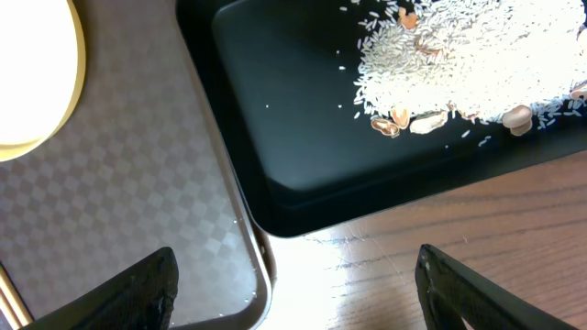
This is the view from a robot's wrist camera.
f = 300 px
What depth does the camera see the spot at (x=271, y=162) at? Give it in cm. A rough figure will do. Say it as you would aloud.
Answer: Twenty-four centimetres.
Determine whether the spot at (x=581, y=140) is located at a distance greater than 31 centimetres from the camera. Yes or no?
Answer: No.
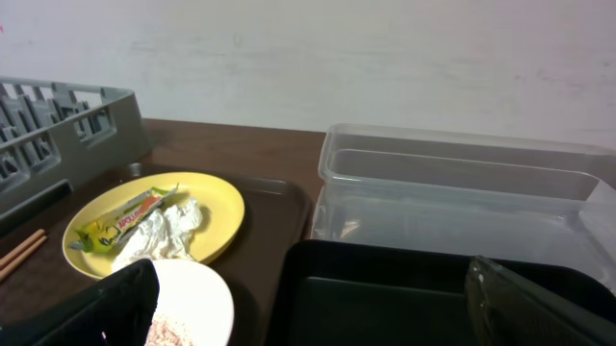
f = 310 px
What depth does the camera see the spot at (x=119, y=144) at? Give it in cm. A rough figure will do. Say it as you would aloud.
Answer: Forty-six centimetres.
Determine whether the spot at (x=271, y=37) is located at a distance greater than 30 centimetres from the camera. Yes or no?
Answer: Yes.
